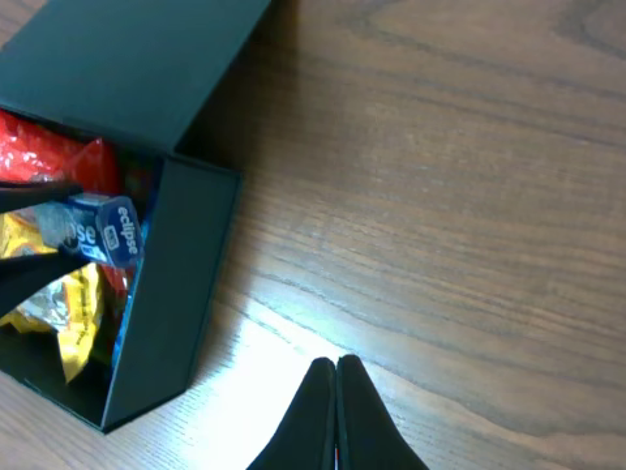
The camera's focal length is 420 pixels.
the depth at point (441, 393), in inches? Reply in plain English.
Relative to the camera, point (441, 393) sits at a depth of 10.5 inches.

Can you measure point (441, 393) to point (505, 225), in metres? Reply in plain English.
The distance separating point (441, 393) and point (505, 225) is roughly 0.114 metres.

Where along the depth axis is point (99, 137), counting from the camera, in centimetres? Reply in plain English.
Looking through the camera, point (99, 137) is about 27.6 centimetres away.

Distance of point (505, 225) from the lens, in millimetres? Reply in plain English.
Point (505, 225) is at a depth of 254 millimetres.

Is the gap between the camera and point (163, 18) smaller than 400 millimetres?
Yes.

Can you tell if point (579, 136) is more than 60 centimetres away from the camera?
No.

